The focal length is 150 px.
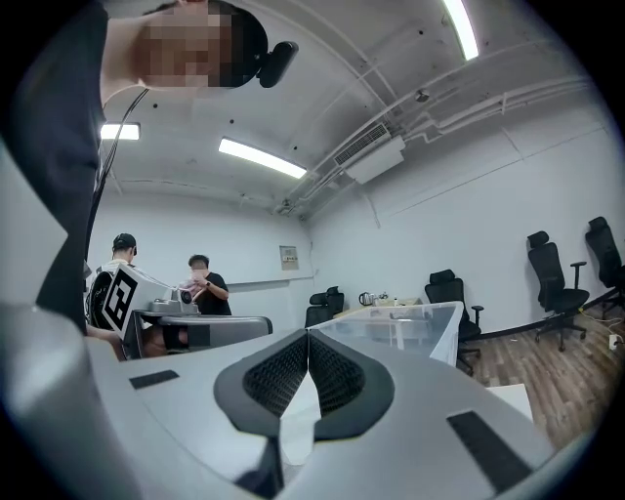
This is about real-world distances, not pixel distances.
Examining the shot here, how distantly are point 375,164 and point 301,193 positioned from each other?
1.686m

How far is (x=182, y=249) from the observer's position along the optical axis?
6.614 feet

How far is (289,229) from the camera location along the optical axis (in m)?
3.596

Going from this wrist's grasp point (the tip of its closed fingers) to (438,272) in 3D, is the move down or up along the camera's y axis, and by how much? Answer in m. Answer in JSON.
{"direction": "down", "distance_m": 0.229}

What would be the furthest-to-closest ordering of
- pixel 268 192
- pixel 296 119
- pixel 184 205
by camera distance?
pixel 268 192, pixel 184 205, pixel 296 119

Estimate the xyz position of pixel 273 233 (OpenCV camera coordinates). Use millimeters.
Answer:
(-863, -430, 3279)

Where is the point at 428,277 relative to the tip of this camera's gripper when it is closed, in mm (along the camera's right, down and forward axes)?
(1762, 325, 1776)

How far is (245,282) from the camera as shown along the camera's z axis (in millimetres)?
2612

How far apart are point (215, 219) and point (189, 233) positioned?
55.0 centimetres

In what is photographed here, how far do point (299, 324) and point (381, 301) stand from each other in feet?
6.211

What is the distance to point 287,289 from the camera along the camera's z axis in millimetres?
3176

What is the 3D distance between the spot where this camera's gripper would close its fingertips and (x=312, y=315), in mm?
2078

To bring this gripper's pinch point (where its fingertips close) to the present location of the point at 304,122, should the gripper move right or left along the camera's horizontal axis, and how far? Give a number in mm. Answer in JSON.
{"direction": "left", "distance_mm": 109}

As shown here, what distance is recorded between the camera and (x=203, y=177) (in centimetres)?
210.0

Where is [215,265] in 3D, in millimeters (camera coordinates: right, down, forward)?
(-1700, 217, 2331)

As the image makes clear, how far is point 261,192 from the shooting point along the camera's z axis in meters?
2.848

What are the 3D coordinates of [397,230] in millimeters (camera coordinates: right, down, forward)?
(1452, -370, 2281)

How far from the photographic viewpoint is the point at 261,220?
123.81 inches

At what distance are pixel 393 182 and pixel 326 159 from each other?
1285 mm

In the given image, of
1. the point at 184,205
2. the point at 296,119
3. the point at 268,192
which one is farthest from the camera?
the point at 268,192

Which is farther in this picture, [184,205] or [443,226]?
[184,205]

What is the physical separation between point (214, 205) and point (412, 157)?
378.5 cm

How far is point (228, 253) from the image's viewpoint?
8.287 ft

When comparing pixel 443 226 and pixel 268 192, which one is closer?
pixel 443 226

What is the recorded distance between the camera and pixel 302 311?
10.701 ft

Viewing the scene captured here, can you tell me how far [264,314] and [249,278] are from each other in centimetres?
76.2

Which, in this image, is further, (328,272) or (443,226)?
(328,272)
